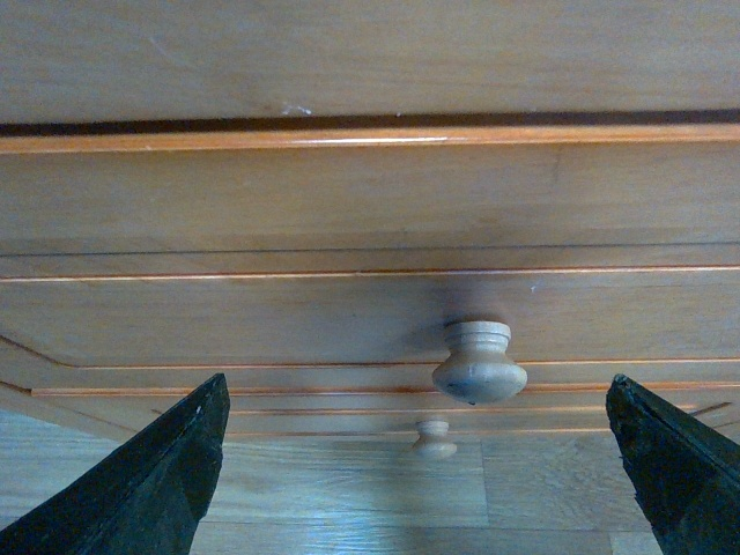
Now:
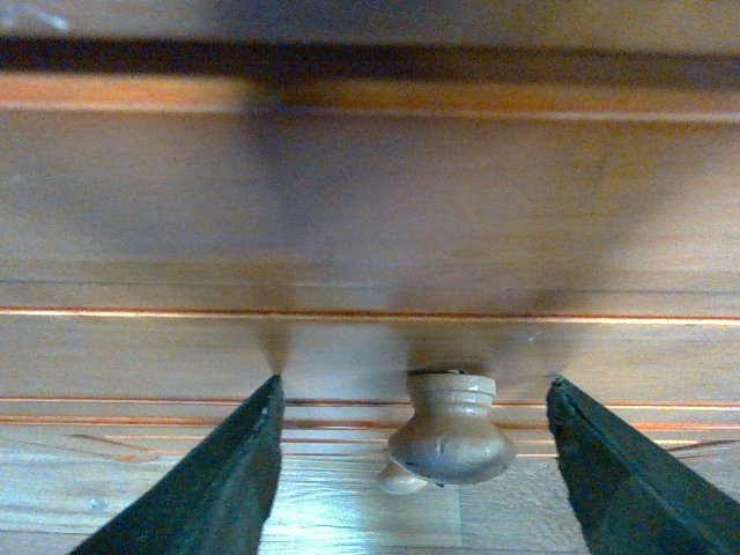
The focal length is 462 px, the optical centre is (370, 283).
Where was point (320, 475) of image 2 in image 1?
[352, 464]
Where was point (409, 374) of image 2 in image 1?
[445, 325]
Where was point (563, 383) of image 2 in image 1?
on the gripper
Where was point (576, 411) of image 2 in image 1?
on the gripper
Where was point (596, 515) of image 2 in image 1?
on the gripper
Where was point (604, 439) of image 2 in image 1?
on the gripper
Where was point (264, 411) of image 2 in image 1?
on the gripper
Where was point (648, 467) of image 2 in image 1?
on the gripper
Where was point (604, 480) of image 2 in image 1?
on the gripper
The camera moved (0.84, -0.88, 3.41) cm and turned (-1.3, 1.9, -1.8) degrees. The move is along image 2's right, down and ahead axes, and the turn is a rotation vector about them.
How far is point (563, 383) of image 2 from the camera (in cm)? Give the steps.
Match in image 1: it moves with the camera, so can't triangulate
Estimated depth ≈ 9.1 cm
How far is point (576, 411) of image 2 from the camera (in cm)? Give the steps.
Match in image 1: it moves with the camera, so can't triangulate
Estimated depth ≈ 8.4 cm
